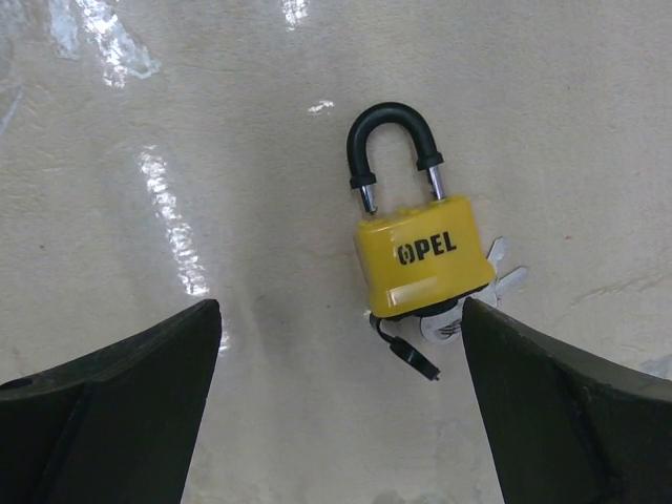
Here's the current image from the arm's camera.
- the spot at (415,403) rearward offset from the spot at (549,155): 2.8 centimeters
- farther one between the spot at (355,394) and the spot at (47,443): the spot at (355,394)
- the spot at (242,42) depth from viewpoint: 15.3 centimeters
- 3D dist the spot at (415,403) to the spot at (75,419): 16.0 centimeters
